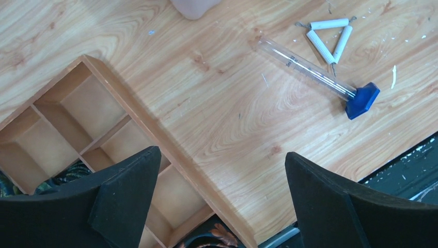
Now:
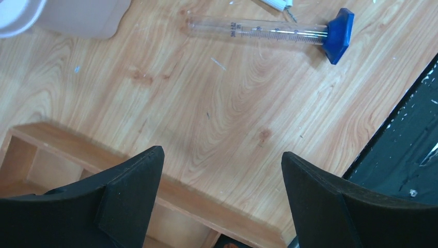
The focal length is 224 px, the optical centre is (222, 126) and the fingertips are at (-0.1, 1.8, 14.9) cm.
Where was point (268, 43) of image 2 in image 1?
[308, 82]
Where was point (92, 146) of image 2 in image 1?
[133, 99]
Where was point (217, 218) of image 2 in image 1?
[214, 200]
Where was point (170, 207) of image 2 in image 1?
[184, 176]
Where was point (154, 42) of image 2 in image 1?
[223, 41]
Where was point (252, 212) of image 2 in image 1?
[239, 208]
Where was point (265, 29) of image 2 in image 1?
[313, 71]
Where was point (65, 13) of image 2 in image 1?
out of view
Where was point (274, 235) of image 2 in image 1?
[249, 233]
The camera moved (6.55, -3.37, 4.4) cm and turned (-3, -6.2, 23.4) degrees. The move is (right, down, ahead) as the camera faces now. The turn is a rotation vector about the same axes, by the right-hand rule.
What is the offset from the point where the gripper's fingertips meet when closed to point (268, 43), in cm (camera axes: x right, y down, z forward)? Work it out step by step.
Match in image 1: (308, 82)
Lens distortion: small
With the camera's turn undone = (308, 82) rotated by (3, 6.2, -23.4) degrees = (309, 30)
Parallax in x = 309 - 268 = 41 px
Pixels from centre = 309 - 222 = 87 px
Depth = (focal length · move right - pixels from centre · move ahead) / parallax = (224 · 6.55 - 87 · 4.4) / 41 = (1467.2 - 382.8) / 41 = 1084.4 / 41 = 26.4 cm
Right of the camera = (x - centre x) · depth / focal length = (268 - 222) · 26.4 / 224 = 5.4 cm
Down from the camera = (y - centre y) · depth / focal length = (43 - 126) · 26.4 / 224 = -9.8 cm
From the fingertips = (right, down, depth) - fingertips = (5.4, -9.8, 26.4) - (-0.1, 1.8, 14.9) = (5.5, -11.6, 11.5) cm
Between the fingers? no
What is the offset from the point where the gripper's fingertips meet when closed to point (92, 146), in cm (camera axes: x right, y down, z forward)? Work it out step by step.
Match in image 1: (133, 99)
Lens distortion: small
With the camera's turn undone = (133, 99) rotated by (3, 6.2, -23.4) degrees = (154, 120)
Parallax in x = 154 - 92 = 62 px
Pixels from centre = 154 - 222 = -68 px
Depth = (focal length · move right - pixels from centre · move ahead) / parallax = (224 · 6.55 - (-68) · 4.4) / 62 = (1467.2 - (-299.2)) / 62 = 1766.4 / 62 = 28.5 cm
Right of the camera ≈ -16.8 cm
Down from the camera ≈ 2.6 cm
From the fingertips = (right, down, depth) - fingertips = (-16.8, 2.6, 28.5) - (-0.1, 1.8, 14.9) = (-16.7, 0.8, 13.6) cm
Between the fingers? no
